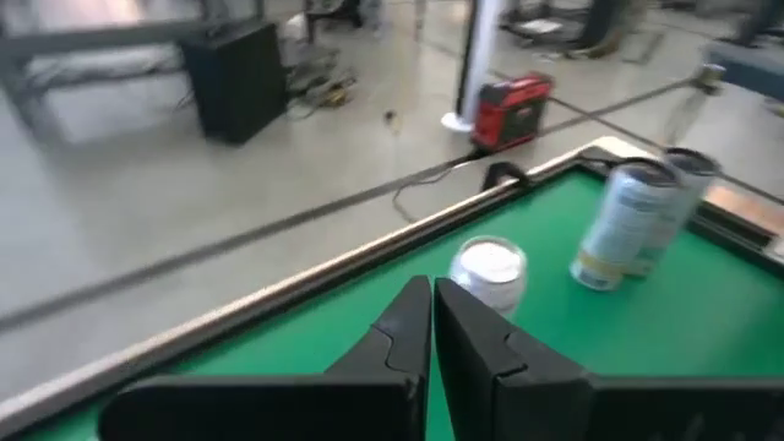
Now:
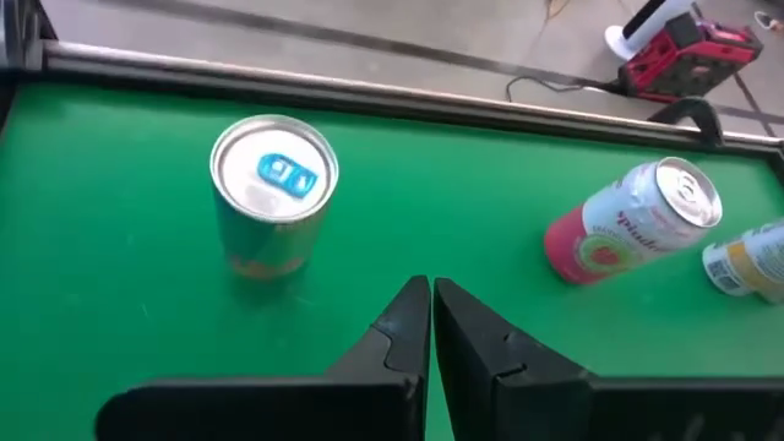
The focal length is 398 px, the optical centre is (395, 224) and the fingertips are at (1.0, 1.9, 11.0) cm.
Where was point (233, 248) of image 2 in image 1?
out of view
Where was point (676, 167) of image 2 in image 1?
[479, 243]
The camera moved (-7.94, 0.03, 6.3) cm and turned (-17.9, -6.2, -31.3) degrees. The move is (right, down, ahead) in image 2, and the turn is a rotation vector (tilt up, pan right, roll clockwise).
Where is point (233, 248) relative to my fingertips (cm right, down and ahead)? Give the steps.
Match in image 1: out of view, so can't triangulate
Depth: about 18.8 cm
Right of the camera = (x - centre x) * depth / focal length = (233 - 395) * 18.8 / 398 = -7.7 cm
Down from the camera = (y - centre y) * depth / focal length = (248 - 224) * 18.8 / 398 = 1.1 cm
Offset = (right, down, depth) - fingertips = (-7.7, 1.1, 18.8) - (1.0, 1.9, 11.0) = (-8.7, -0.8, 7.8) cm
Between the fingers? no
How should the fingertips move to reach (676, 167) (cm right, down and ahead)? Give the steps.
Match in image 1: (479, 243)
Lens distortion: small
Without the rotation = (479, 243) rotated by (17.9, 6.2, 31.3) degrees = (536, 177)
Parallax in x = 536 - 676 = -140 px
Pixels from centre = 536 - 395 = 141 px
Depth = (focal length * move right - pixels from centre * move ahead) / parallax = (398 * (-7.94) - 141 * 6.3) / (-140) = (-3160.12 - 888.3) / (-140) = -4048.42 / (-140) = 28.9 cm
Right of the camera: about 20.7 cm
Down from the camera: about -4.2 cm
Offset = (right, down, depth) - fingertips = (20.7, -4.2, 28.9) - (1.0, 1.9, 11.0) = (19.7, -6.1, 17.9) cm
Between the fingers? no
